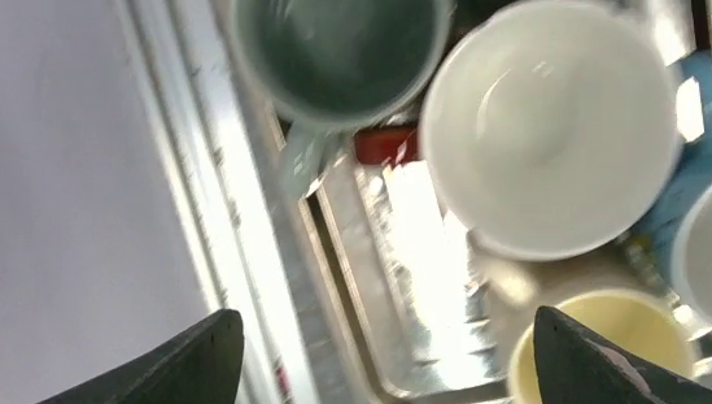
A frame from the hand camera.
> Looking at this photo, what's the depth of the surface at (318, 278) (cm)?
36.0 cm.
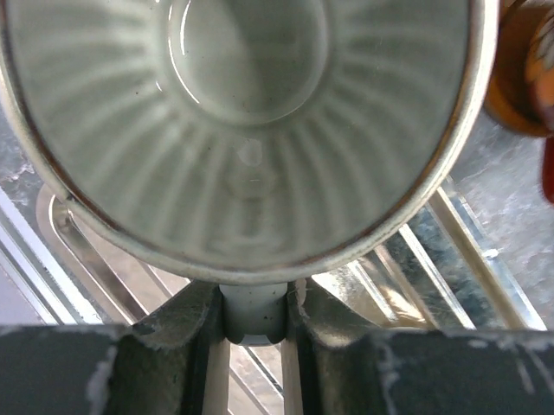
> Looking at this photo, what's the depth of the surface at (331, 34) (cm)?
11.8 cm.
